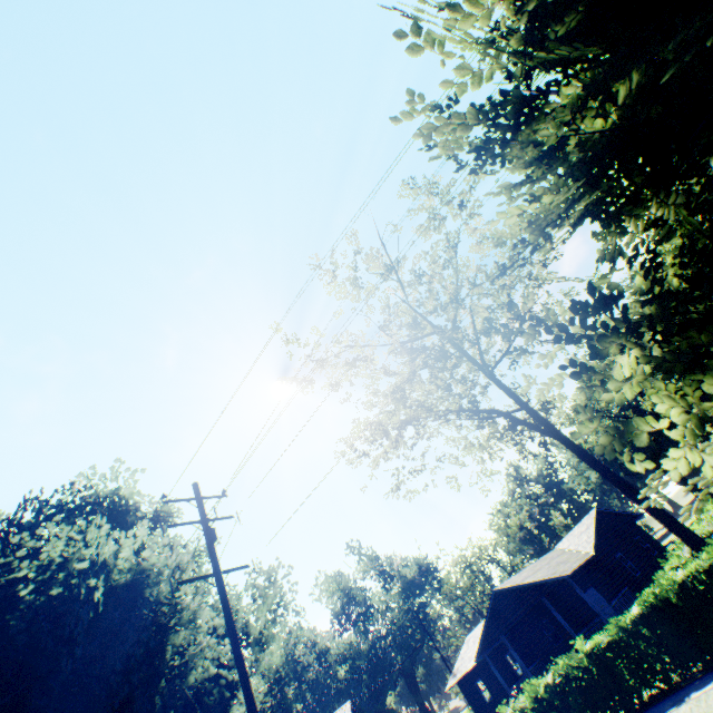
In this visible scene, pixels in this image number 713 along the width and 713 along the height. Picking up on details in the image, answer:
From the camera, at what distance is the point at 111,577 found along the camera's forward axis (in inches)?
637

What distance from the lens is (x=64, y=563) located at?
17781mm

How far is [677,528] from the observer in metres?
15.0

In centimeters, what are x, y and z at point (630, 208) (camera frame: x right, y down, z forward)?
(159, -86, 207)

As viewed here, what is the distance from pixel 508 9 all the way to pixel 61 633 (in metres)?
23.2

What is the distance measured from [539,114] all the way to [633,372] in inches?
83.0

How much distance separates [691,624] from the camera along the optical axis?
40.1 feet

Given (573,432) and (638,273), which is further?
(638,273)

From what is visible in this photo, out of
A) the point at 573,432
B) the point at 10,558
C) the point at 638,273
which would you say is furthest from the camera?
the point at 10,558

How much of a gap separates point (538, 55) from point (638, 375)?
70.6 inches

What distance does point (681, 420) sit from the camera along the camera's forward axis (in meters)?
1.62

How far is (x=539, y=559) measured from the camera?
30.0 metres

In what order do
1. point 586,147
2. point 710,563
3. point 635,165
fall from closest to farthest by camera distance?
point 635,165, point 586,147, point 710,563

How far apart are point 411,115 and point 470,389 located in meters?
23.1

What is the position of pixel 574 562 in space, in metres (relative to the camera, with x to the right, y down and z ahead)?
(15.03, 14.19, 24.61)

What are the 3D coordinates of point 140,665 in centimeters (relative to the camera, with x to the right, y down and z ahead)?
(-1012, 1451, 1673)

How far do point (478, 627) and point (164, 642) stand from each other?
1302 inches

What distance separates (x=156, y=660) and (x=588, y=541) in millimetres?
28936

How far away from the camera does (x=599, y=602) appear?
25641 mm

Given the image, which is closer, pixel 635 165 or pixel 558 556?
pixel 635 165

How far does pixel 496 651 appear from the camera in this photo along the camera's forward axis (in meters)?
31.3

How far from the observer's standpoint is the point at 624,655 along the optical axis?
1366 centimetres

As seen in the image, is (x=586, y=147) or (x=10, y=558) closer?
(x=586, y=147)
